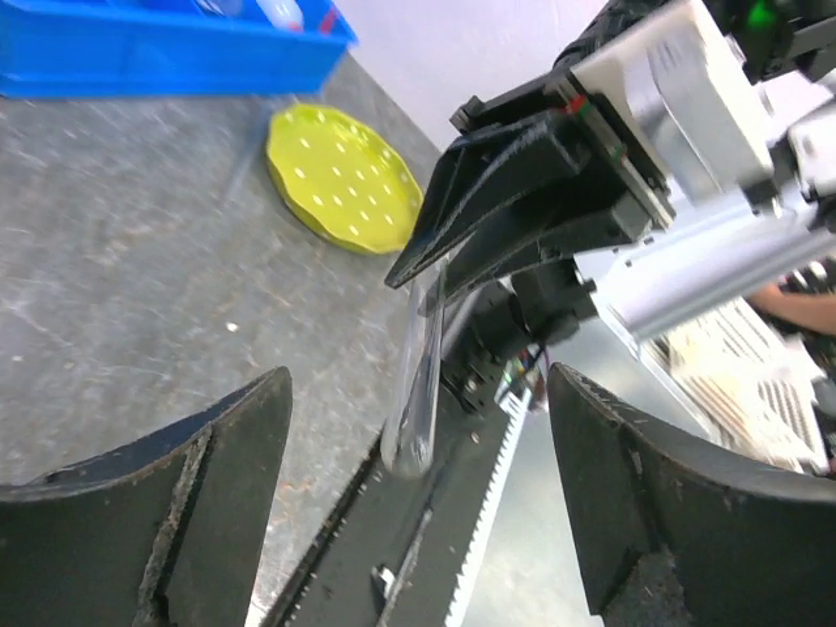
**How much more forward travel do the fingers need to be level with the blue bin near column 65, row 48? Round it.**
About 0.30 m.

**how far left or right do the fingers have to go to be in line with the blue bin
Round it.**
0.26 m to the left.

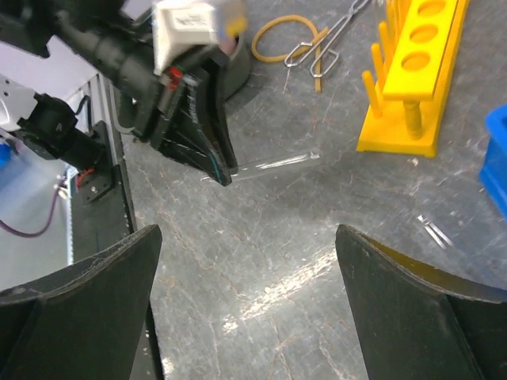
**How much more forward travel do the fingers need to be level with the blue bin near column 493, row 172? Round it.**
About 0.09 m.

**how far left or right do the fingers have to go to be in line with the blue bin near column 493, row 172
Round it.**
0.20 m to the right.

